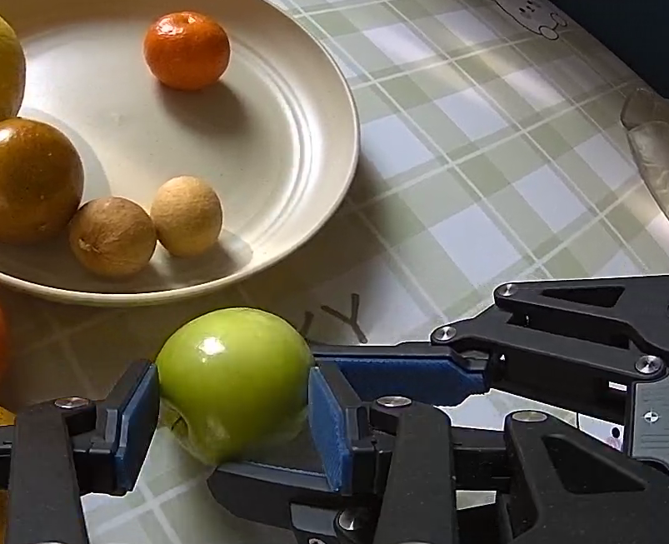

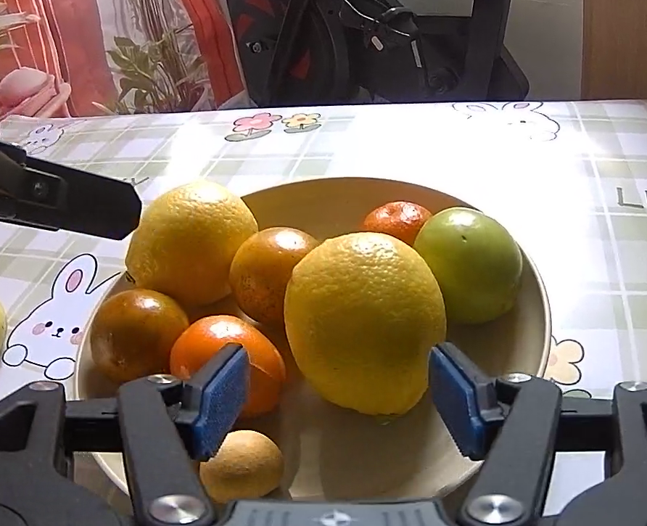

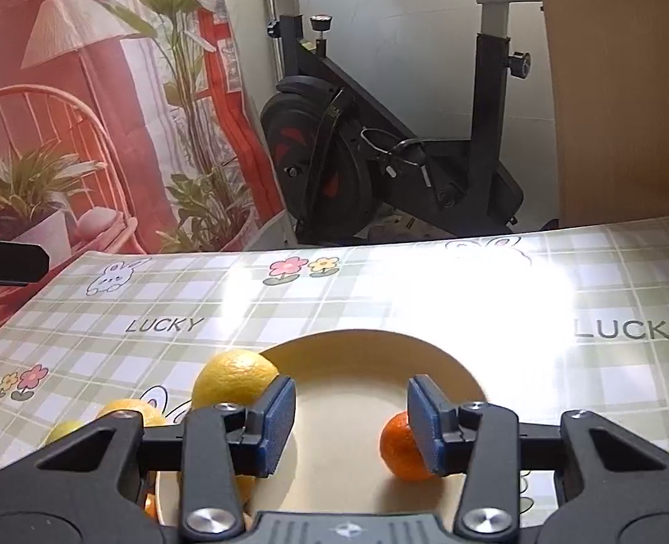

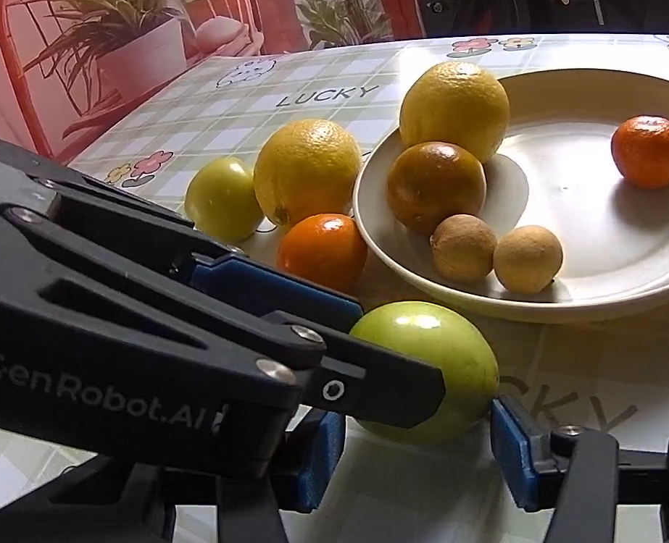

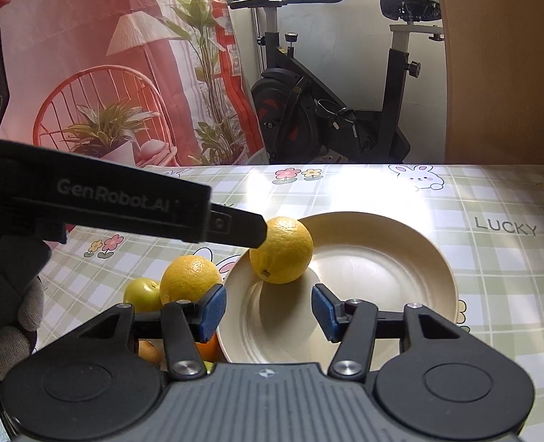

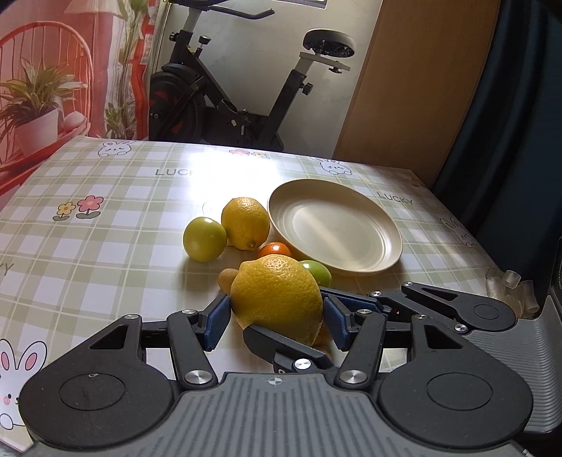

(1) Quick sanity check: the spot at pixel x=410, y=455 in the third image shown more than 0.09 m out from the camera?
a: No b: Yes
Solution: b
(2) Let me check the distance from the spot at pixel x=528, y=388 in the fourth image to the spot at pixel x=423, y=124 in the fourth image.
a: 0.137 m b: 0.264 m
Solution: a
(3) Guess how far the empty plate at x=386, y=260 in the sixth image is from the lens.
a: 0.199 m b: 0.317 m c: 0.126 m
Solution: b
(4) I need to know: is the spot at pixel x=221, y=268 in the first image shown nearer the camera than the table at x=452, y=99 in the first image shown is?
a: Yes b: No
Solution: a
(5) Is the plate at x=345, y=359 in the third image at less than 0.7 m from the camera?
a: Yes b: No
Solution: a
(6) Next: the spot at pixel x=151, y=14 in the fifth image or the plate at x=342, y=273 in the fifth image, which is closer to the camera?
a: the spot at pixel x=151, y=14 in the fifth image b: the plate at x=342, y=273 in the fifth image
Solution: b
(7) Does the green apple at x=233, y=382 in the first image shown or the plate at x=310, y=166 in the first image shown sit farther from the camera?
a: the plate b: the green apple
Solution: a
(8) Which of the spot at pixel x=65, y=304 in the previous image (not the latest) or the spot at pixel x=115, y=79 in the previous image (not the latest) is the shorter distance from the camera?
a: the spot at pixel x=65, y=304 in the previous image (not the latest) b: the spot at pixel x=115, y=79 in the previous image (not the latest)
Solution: a
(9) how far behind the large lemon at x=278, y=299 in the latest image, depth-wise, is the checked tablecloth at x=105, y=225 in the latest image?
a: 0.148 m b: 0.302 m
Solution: a
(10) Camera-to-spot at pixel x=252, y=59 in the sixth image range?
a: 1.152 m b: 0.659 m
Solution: a
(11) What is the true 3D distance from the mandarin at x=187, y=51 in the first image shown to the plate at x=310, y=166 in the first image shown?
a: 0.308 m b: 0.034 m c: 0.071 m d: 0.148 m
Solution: c
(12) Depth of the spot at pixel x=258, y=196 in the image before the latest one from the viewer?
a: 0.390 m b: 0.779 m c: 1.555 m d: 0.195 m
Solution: a
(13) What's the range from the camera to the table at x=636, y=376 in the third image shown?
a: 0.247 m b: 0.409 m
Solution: a
